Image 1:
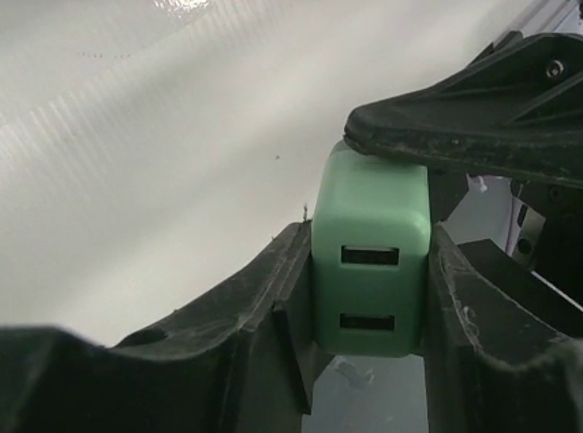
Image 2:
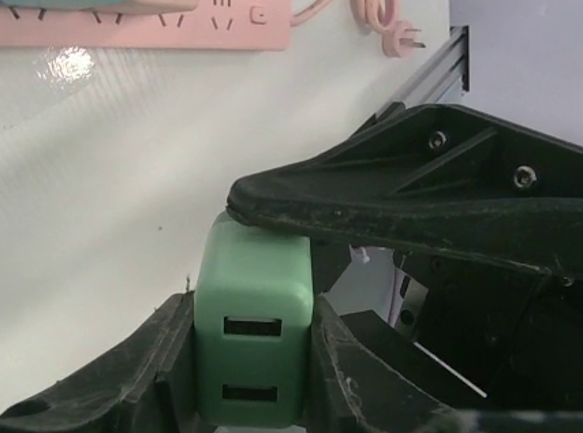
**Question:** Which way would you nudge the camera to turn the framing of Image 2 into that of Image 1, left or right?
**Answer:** Left.

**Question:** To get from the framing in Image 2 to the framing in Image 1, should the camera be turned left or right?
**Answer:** Left.

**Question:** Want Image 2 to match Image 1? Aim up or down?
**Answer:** Down.

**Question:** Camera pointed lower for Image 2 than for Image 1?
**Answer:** No.

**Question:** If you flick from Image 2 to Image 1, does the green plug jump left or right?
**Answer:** Right.

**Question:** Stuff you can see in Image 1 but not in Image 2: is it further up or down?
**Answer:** Down.

